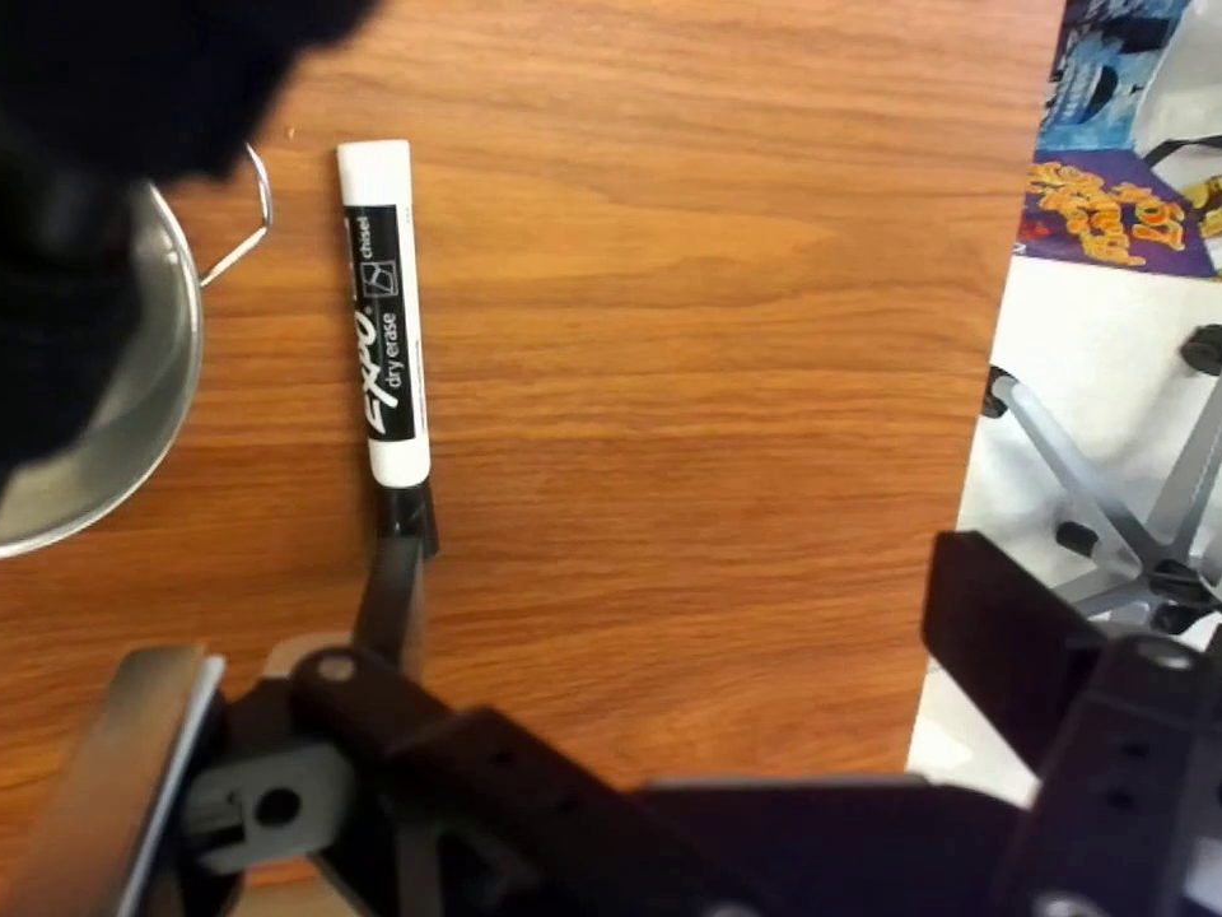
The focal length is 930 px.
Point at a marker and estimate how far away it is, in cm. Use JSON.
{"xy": [378, 192], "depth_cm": 23.3}
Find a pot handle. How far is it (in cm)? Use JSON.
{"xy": [265, 189], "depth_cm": 24.0}
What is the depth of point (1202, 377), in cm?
133.7
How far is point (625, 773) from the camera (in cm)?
33.2
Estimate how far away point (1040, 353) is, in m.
1.269
